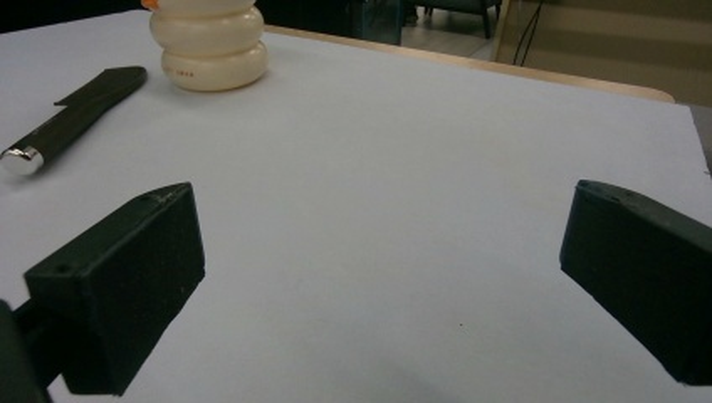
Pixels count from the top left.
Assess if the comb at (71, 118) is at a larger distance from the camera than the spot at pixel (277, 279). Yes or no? Yes
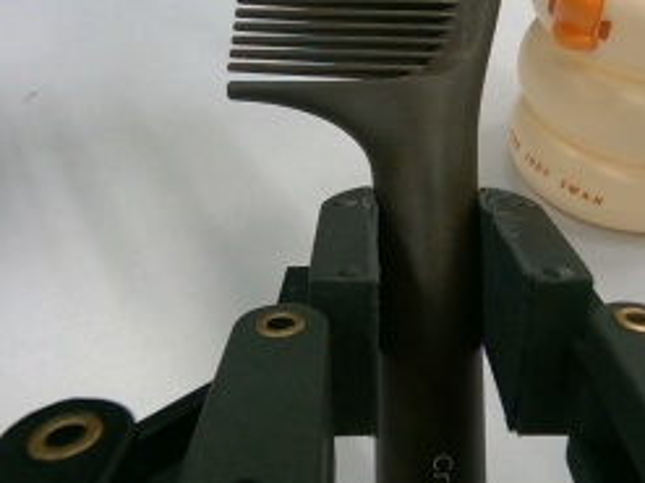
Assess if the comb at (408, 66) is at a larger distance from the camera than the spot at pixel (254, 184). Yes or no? No
